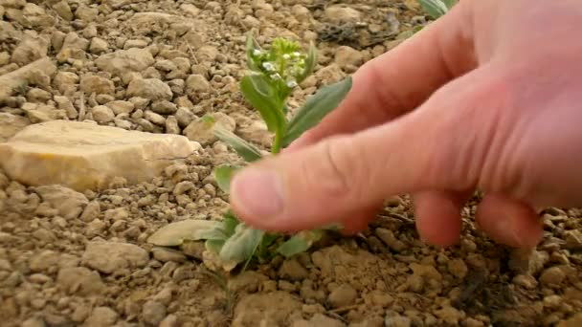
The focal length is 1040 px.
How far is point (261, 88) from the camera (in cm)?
36.6
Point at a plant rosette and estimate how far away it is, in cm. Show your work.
Position in the image: (284, 130)
Endpoints: (219, 266), (300, 46)
Apparent size = sqrt((300 - 219)^2 + (266 - 46)^2) = 234 px
Physical size: about 8.3 cm
Distance = focal length * physical size / apparent size = 1040 * 8.3 / 234 = 36.9 cm
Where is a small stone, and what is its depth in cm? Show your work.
Position in the image: (114, 256)
Endpoints: (82, 255), (148, 256)
Apparent size = sqrt((148 - 82)^2 + (256 - 255)^2) = 66 px
Physical size: about 2.4 cm
Distance = focal length * physical size / apparent size = 1040 * 2.4 / 66 = 37.8 cm
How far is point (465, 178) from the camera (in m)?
0.328
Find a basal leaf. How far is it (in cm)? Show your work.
Position in the image: (184, 231)
Endpoints: (147, 240), (220, 224)
Apparent size = sqrt((220 - 147)^2 + (240 - 224)^2) = 75 px
Physical size: about 2.8 cm
Distance = focal length * physical size / apparent size = 1040 * 2.8 / 75 = 38.8 cm
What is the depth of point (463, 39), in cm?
39.3
